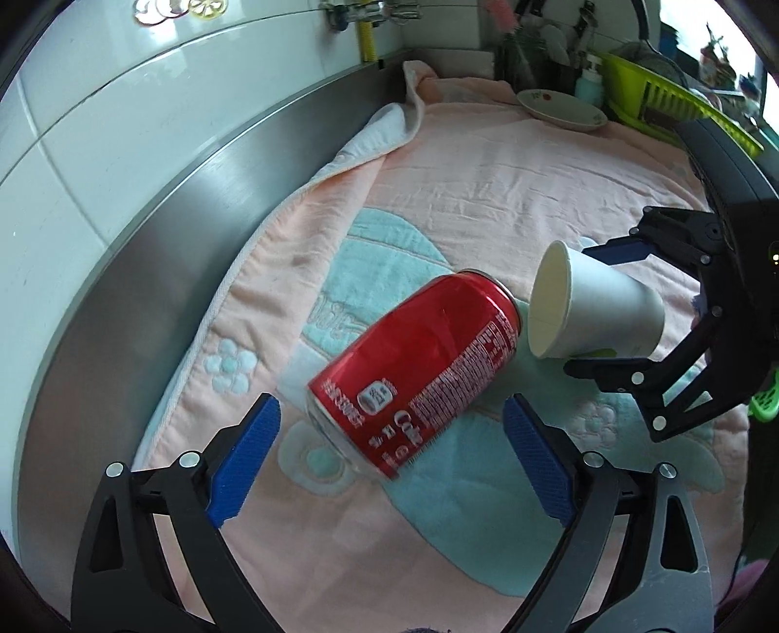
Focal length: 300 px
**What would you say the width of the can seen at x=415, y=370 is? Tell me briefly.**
The true width of the can seen at x=415, y=370 is 5.8 cm.

